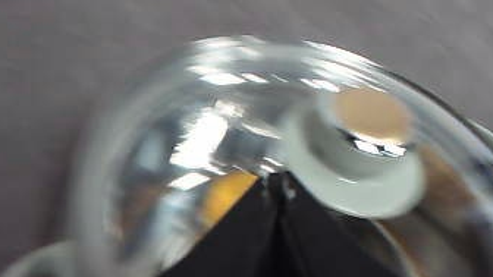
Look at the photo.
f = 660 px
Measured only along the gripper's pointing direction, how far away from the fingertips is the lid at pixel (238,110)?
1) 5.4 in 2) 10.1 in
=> 2)
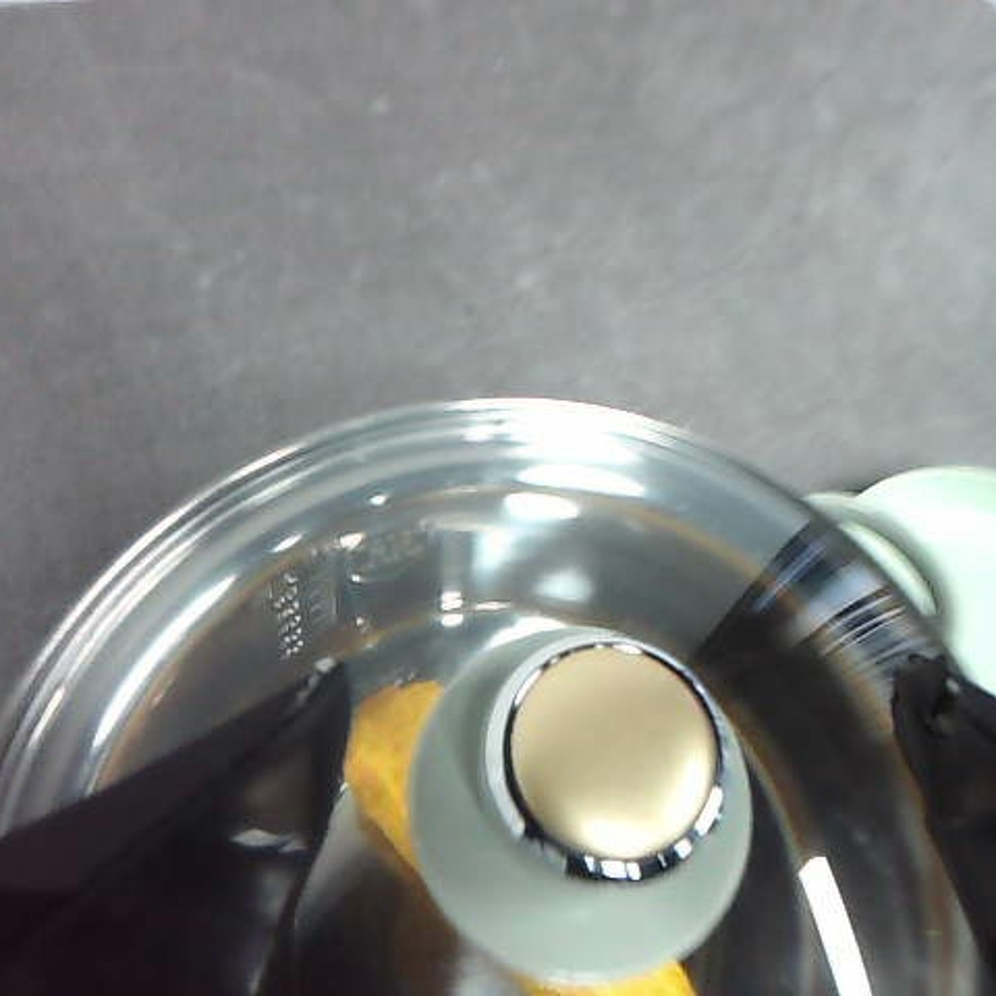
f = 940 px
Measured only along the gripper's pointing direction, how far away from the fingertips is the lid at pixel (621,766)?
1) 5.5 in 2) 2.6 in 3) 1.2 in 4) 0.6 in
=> 3)
